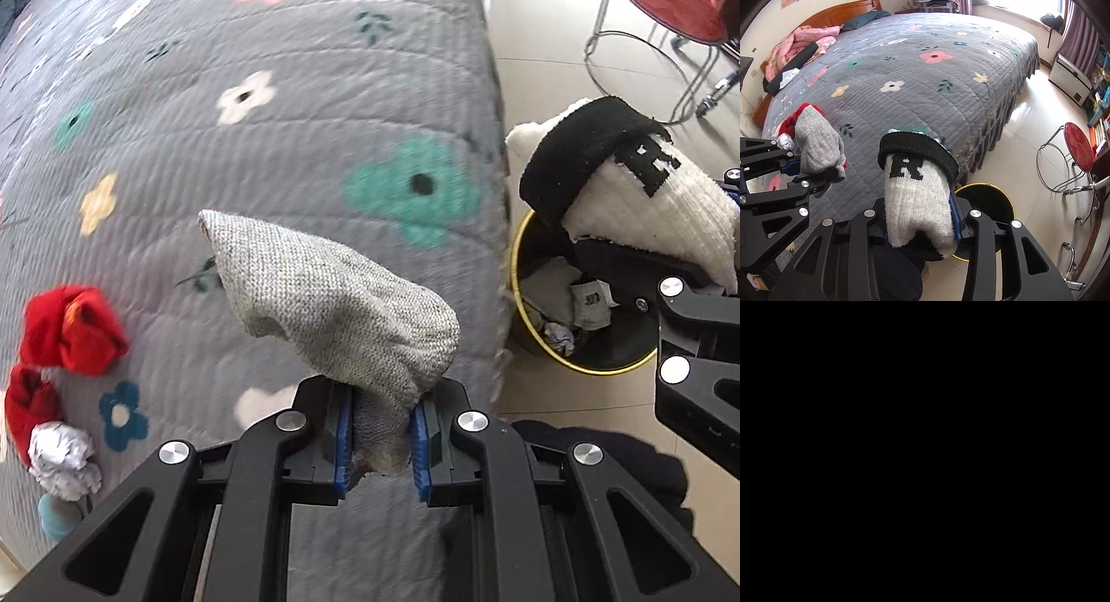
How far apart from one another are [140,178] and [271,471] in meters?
0.281

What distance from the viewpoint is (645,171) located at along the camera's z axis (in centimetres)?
8.1

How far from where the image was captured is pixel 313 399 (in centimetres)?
9.2

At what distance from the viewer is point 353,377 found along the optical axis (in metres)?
0.088

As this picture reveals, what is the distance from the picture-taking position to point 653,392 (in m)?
0.559

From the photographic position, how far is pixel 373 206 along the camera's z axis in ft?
0.717

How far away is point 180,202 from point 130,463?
0.192 metres

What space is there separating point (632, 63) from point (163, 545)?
1.149m

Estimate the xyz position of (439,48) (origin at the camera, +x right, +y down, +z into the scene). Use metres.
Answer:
(0.055, -0.196, 0.248)

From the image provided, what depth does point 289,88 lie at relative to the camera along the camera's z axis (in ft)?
0.798

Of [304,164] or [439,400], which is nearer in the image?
[439,400]

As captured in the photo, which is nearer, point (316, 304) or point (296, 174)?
point (316, 304)

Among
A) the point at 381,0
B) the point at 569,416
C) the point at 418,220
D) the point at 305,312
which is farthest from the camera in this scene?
the point at 569,416

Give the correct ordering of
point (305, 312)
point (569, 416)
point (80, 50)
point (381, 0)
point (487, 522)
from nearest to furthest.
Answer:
point (487, 522)
point (305, 312)
point (381, 0)
point (80, 50)
point (569, 416)

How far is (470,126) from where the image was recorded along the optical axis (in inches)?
9.54

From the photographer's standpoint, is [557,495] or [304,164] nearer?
[557,495]

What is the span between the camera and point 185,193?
24.4 cm

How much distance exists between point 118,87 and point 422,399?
0.422 metres

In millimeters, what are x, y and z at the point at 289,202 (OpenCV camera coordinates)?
(-50, -60, 226)

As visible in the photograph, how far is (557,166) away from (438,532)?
196 millimetres

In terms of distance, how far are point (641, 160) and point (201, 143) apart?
0.275 meters

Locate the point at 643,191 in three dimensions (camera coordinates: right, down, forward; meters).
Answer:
(0.076, -0.028, 0.083)

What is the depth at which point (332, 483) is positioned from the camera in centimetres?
6.9
